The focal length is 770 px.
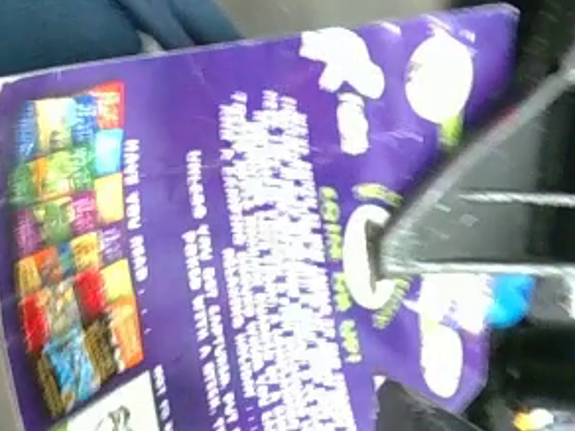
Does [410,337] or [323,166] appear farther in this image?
[410,337]

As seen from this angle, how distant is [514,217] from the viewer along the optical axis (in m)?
0.250

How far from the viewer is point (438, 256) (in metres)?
0.231

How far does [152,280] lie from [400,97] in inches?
4.27

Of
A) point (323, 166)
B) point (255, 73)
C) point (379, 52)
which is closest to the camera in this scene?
point (255, 73)

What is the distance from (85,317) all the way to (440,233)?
0.127 m

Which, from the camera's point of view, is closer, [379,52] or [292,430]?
[292,430]

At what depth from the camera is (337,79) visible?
20.1 centimetres

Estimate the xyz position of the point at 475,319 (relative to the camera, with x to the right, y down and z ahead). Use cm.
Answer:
(6.2, 3.5, 26.7)

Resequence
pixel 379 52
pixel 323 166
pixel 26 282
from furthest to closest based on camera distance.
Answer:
pixel 379 52
pixel 323 166
pixel 26 282

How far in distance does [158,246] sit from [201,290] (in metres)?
0.015

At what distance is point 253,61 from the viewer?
6.58 inches

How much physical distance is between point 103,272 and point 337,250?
0.252 feet

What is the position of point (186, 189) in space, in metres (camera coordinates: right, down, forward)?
(-0.020, -0.005, 0.149)

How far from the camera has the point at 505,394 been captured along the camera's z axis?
529mm

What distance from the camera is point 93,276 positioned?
0.430ft

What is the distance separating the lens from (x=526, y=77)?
0.256 meters

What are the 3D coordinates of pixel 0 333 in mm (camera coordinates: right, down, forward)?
(-46, 19, 116)

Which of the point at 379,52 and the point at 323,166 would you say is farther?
the point at 379,52

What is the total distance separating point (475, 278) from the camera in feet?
0.871

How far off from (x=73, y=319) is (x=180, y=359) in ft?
0.091

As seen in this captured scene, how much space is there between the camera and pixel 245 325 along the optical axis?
0.164m
